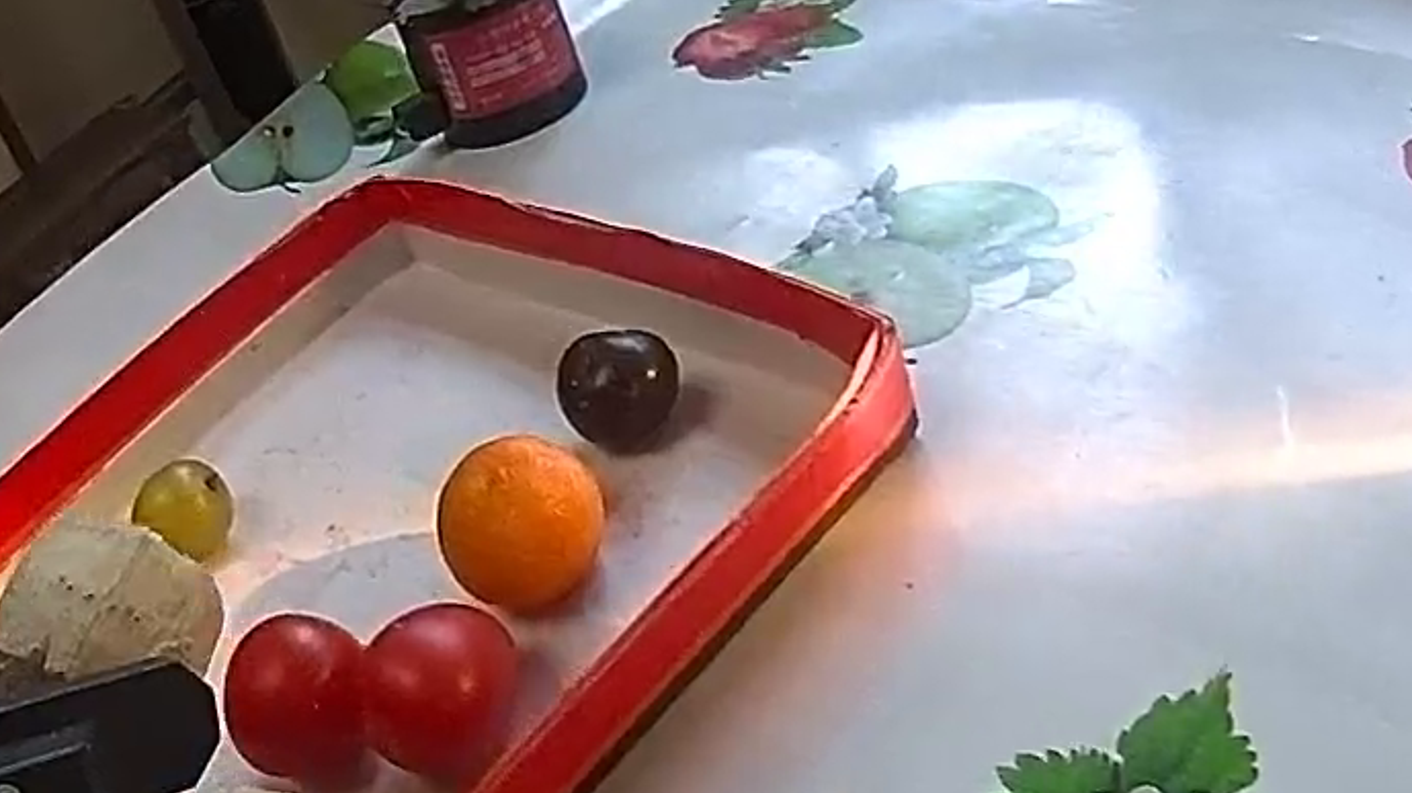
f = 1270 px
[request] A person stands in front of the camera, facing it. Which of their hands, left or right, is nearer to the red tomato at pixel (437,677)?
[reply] Right
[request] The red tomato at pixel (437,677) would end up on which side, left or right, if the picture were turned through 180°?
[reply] Right
